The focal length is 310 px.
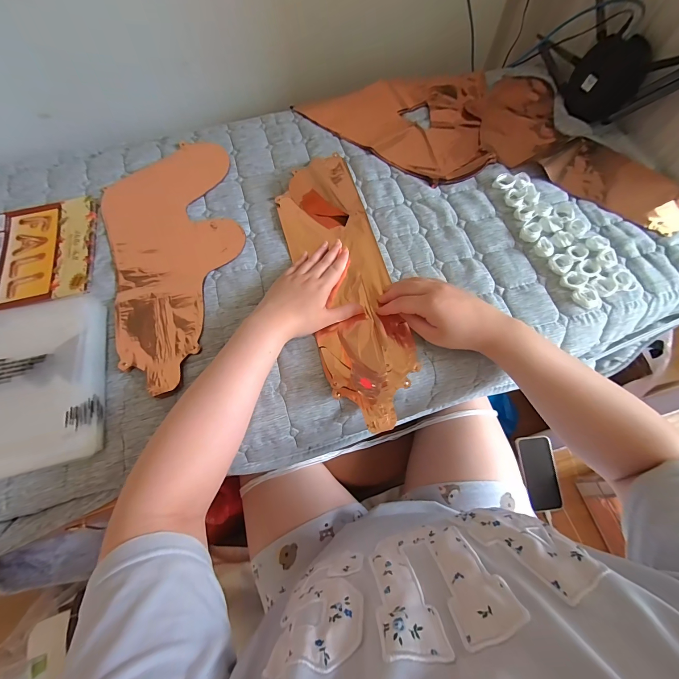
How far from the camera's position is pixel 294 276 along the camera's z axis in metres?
0.429

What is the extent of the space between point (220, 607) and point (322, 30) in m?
0.947

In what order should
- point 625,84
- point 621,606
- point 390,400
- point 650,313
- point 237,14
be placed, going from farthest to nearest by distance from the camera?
point 237,14 > point 625,84 > point 650,313 > point 390,400 > point 621,606

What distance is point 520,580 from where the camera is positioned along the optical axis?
0.227 meters

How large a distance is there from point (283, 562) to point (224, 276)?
1.482 ft

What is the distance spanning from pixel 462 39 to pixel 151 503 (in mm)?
949

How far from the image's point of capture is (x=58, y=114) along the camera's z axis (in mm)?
646

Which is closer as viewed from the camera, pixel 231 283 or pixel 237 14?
pixel 231 283

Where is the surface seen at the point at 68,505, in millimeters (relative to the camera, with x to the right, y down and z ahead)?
(-315, 193, 358)

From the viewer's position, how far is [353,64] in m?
0.672

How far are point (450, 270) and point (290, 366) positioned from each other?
0.271 meters

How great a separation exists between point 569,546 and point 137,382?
1.593ft

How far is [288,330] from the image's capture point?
0.384m

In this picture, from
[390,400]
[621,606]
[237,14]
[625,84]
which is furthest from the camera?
[237,14]

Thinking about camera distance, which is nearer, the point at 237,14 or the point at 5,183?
the point at 5,183

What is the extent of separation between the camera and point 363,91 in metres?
0.666

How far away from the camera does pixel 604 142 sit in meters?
0.534

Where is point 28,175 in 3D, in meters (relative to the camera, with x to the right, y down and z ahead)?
(-0.553, -0.292, 0.547)

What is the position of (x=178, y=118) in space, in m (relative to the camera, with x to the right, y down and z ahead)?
(-0.366, -0.501, 0.699)

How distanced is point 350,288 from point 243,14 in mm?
637

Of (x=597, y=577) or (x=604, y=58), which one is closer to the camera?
(x=597, y=577)

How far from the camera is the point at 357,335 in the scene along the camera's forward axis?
1.342 feet

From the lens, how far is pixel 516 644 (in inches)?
7.45
